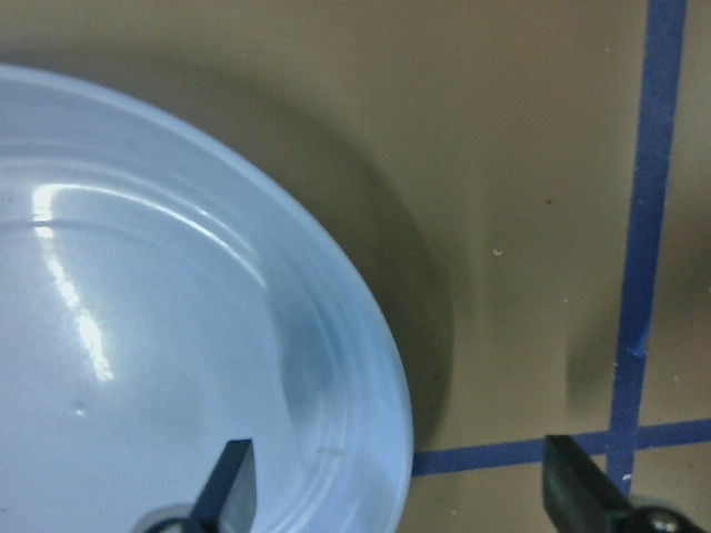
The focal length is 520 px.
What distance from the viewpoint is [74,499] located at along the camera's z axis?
172mm

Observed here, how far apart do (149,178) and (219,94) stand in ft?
0.09

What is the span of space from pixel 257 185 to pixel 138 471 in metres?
0.11

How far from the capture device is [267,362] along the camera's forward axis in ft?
0.51

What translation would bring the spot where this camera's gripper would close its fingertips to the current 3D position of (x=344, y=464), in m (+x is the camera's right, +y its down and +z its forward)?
(-0.016, 0.005, 0.004)

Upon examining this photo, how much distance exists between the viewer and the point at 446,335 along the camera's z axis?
159mm

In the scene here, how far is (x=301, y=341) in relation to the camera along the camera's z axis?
0.15m

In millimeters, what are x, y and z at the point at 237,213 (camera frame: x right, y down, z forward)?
(-31, -13, 131)

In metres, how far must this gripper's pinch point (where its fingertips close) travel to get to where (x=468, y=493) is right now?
0.04

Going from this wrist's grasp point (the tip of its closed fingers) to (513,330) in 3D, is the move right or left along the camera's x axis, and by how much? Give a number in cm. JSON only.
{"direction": "right", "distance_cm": 3.6}

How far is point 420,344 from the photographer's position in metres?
0.16

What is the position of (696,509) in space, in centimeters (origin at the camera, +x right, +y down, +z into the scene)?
(12.4, 8.9, 18.8)

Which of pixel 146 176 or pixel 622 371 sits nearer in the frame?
pixel 146 176

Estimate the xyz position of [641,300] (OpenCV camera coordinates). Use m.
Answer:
(0.086, 0.010, 0.157)

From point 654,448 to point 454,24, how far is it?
0.503 feet

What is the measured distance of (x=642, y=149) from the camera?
0.461 ft

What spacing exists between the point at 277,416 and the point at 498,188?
0.318 ft

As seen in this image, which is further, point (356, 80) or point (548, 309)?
point (548, 309)

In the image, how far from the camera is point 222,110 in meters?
0.13

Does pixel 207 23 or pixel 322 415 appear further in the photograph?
pixel 322 415

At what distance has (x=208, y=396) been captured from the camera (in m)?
0.16

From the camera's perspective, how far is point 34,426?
0.16 metres

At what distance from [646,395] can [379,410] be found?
0.299ft

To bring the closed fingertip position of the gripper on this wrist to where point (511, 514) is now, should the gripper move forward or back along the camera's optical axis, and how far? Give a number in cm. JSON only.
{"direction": "forward", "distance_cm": 2.5}

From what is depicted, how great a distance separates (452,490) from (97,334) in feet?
0.42
